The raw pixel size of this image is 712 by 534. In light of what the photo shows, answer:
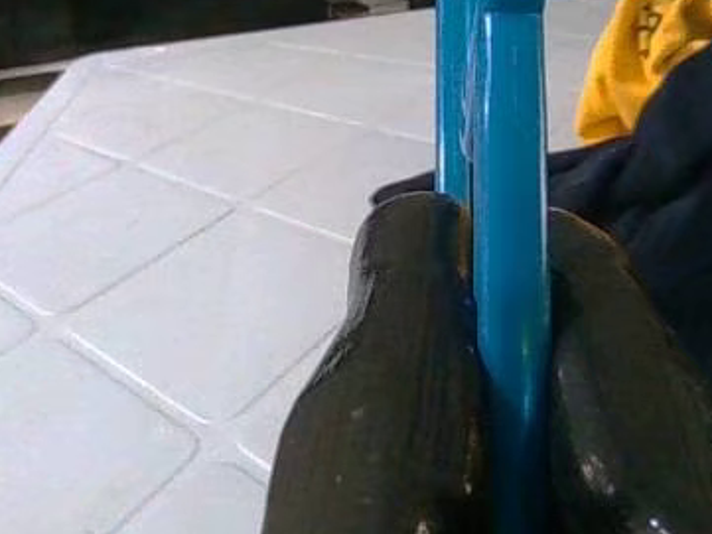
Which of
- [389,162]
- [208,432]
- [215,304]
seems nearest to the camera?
[208,432]

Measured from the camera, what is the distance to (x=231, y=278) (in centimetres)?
34.0

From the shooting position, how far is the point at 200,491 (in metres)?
0.235

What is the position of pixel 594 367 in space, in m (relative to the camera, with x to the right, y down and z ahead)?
(0.019, 0.008, 0.065)

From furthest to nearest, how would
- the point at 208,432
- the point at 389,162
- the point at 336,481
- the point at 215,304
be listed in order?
the point at 389,162 > the point at 215,304 > the point at 208,432 > the point at 336,481

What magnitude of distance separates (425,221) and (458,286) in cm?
1.1

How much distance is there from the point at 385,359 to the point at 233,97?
537 mm

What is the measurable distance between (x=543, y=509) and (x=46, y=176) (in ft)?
1.525

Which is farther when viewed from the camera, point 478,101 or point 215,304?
point 215,304

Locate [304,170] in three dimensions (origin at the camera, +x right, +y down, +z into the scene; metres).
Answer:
(-0.027, -0.053, 0.436)

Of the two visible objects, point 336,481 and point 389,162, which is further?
point 389,162

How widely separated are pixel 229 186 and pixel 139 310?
12.0 cm

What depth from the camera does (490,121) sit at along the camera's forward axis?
7.5 centimetres

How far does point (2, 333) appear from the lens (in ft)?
1.078

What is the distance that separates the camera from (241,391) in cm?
27.2

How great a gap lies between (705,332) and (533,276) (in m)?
0.151

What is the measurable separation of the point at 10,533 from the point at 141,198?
0.229 meters

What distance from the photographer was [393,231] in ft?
0.268

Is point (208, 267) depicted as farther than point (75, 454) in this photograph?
Yes

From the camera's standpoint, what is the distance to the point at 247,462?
24.3 cm

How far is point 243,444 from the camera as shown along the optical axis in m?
0.250

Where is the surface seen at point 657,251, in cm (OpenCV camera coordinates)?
(7.6, -0.4, 19.7)

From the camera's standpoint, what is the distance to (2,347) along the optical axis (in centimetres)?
32.0
